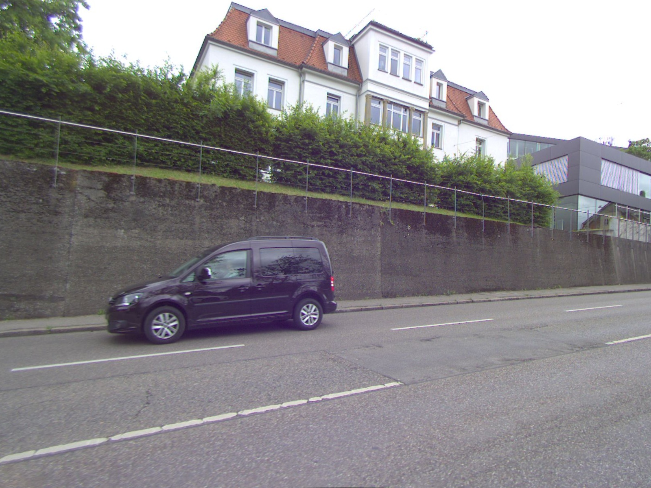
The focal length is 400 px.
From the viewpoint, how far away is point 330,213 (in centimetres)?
1293

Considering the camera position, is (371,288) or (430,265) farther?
(430,265)

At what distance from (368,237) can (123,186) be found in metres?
7.33

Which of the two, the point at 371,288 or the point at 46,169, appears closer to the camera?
the point at 46,169

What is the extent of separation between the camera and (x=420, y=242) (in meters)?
14.6

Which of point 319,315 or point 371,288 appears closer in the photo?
point 319,315

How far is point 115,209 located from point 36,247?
1.79 m

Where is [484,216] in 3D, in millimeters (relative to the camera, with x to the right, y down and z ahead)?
(7510, -1247, 18507)

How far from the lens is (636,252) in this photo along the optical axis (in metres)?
21.9

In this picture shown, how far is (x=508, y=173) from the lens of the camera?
20.8 m

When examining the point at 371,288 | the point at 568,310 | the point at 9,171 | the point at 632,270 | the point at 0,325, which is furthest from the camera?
the point at 632,270

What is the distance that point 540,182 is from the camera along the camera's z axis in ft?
73.0

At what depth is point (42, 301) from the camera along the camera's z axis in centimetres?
926

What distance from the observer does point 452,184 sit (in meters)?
19.3

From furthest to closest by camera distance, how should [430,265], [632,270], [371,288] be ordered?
[632,270] > [430,265] > [371,288]

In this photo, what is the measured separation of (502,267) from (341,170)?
779 centimetres

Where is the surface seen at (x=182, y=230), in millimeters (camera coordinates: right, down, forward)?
(-3754, -344, 10801)

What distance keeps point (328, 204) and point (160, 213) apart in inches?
194

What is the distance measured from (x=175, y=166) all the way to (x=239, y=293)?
26.2ft

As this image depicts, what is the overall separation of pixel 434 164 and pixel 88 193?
13483 mm

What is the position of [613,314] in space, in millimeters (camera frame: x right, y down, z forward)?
(6964, 1650, 9273)

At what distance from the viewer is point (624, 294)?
1453 centimetres

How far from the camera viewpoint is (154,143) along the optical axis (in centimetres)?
1378
